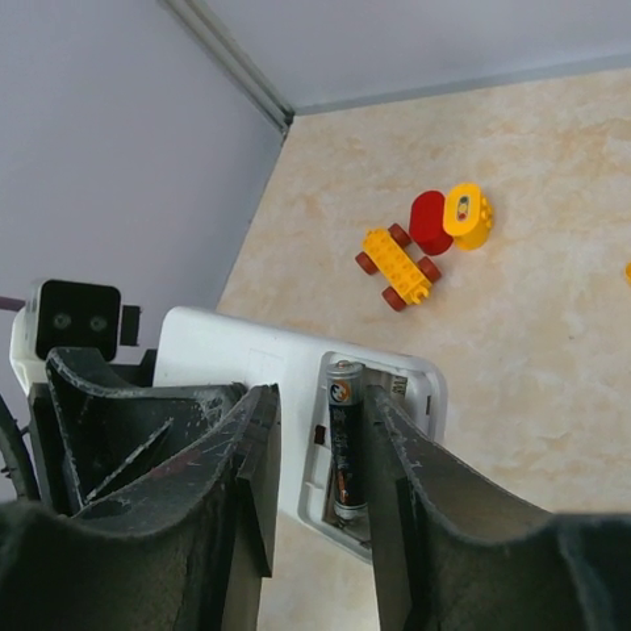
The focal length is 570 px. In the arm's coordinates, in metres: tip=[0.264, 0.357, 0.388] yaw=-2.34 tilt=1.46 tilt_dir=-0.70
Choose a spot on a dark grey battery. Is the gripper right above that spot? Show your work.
Dark grey battery: at (347, 371)
Going straight down, the gripper lands at: (590, 577)
Gap right in the image ≈ 0.009 m (as if seen from straight overhead; perspective puts the point's pixel left of the landing spot)
Gap up in the image ≈ 0.005 m
Image right, in the arm's axes = (cos(yaw), sin(yaw)) = (cos(-2.34), sin(-2.34)) = (-0.696, -0.718)
Image up, in the arm's axes = (-sin(yaw), cos(yaw)) = (0.718, -0.696)
Move = gap right × image right + gap up × image up = 0.009 × (-0.696, -0.718) + 0.005 × (0.718, -0.696) = (-0.003, -0.010) m
Goal = tip + move = (0.264, 0.357) + (-0.003, -0.010) = (0.261, 0.347) m
Length of the move = √((-0.003)² + (-0.010)²) = 0.010 m
Lined up (within 0.02 m)? 0.010 < 0.02, so yes
